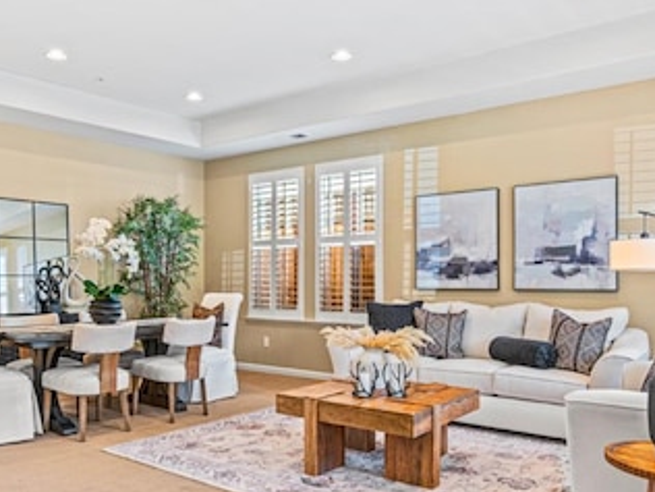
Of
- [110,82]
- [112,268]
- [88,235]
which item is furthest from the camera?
[112,268]

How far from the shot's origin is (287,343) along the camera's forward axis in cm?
755

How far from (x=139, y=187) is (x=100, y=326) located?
3.45 m

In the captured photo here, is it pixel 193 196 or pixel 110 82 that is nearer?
pixel 110 82

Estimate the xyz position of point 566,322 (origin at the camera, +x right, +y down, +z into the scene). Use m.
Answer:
(1.86, 0.61, 5.05)

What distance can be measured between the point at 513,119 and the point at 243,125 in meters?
2.93

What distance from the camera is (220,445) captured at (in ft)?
14.1

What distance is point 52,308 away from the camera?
6227mm

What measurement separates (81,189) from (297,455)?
4330 mm

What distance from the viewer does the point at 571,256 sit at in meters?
5.68

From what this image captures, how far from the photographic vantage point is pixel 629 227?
546cm

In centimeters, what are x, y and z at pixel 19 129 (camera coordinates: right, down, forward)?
(-321, -120, 640)

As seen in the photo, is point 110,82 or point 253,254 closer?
point 110,82

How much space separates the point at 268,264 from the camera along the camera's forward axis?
778cm

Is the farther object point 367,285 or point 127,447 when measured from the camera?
point 367,285

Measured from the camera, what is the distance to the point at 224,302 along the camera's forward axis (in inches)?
254

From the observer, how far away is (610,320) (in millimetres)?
5019

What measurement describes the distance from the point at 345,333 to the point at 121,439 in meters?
1.98

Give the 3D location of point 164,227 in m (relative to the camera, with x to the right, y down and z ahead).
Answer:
(-1.88, -0.21, 7.13)

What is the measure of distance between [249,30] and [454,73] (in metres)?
1.93

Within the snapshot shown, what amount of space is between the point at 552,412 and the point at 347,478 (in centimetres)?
173

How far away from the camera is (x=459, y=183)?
6.39m

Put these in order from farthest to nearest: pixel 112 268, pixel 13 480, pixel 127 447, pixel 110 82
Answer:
pixel 112 268 → pixel 110 82 → pixel 127 447 → pixel 13 480
